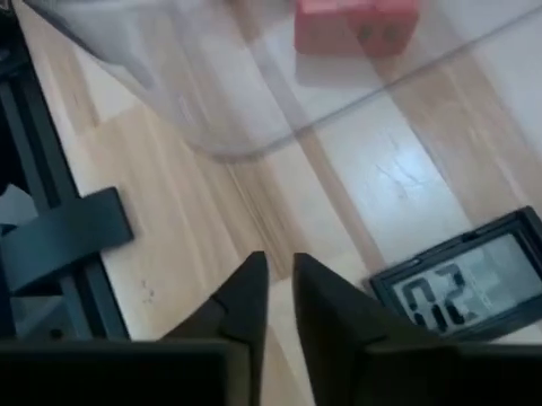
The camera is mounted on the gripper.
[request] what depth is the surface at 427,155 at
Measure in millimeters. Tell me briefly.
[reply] From where the picture was taken, the surface at 427,155 is about 153 millimetres away.
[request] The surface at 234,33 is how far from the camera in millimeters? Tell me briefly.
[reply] The surface at 234,33 sits 170 millimetres from the camera.
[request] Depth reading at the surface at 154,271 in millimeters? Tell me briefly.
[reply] From the lens, the surface at 154,271 is about 151 millimetres away.
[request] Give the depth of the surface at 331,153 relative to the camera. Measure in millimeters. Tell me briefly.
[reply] The surface at 331,153 is at a depth of 156 millimetres.
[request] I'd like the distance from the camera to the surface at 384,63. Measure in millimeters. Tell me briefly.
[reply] The surface at 384,63 lies at roughly 162 millimetres from the camera.
